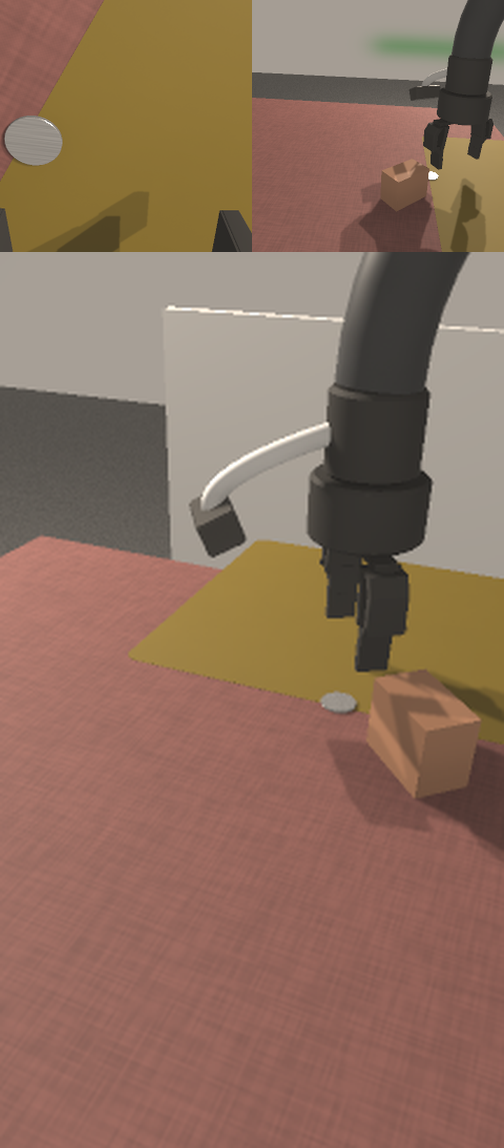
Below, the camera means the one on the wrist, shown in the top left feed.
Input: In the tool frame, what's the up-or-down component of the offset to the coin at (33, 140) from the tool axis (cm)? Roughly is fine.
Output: up by 2
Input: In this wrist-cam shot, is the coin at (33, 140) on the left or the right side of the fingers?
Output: left
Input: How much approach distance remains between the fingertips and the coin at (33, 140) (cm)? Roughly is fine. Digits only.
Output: 3
